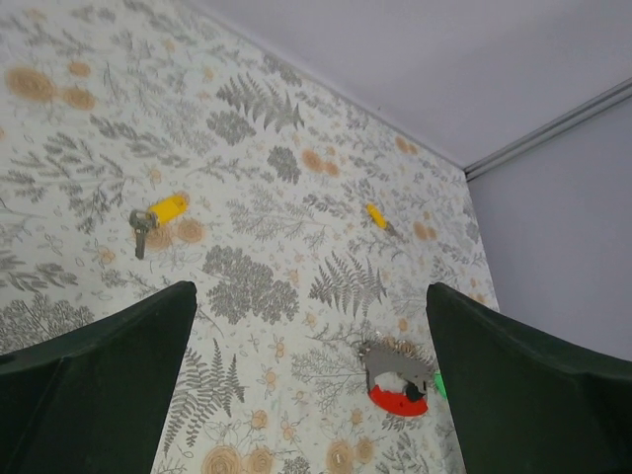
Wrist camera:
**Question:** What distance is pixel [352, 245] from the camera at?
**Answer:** Estimated at 58 centimeters.

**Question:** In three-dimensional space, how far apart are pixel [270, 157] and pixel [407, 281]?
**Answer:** Approximately 30 centimeters.

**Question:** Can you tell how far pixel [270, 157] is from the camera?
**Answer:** Pixel [270, 157] sits about 54 centimeters away.

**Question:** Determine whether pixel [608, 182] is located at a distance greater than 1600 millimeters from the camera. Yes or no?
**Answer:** No

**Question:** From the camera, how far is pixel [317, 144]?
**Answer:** It's roughly 62 centimeters from the lens.

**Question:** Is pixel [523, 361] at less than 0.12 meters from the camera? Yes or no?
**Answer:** Yes

